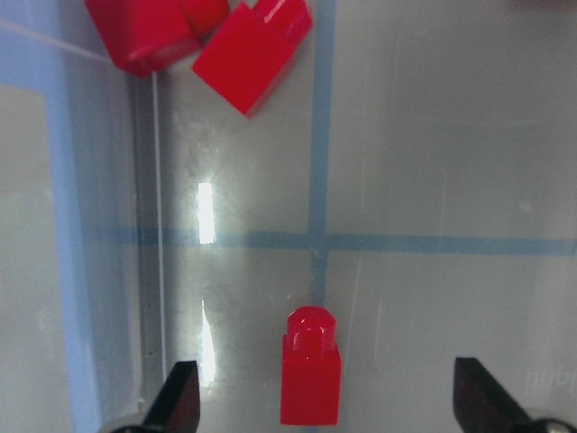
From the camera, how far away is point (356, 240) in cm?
26.3

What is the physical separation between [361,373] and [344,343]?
2.5 centimetres

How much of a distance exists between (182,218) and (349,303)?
4.68 inches

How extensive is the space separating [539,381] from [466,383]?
0.619ft

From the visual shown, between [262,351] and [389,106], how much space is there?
0.175 m

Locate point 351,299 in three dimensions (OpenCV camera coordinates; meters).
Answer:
(0.038, 0.054, 0.269)

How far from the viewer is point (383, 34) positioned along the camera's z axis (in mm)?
240

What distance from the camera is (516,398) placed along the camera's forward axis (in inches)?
11.02

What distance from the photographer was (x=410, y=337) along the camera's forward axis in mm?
274

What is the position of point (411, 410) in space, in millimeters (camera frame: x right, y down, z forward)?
(81, 132, 282)

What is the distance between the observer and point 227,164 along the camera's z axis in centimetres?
25.4

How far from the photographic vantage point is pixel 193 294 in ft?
0.879

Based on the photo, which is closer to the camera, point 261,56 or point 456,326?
point 261,56

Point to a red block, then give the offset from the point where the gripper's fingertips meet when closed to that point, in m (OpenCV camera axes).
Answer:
(310, 382), offset (-0.001, 0.041, 0.088)

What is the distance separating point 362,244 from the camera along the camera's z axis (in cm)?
26.3

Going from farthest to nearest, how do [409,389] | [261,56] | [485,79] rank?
[409,389] > [485,79] > [261,56]

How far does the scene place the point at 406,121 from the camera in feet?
0.819

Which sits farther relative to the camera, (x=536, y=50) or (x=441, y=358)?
(x=441, y=358)
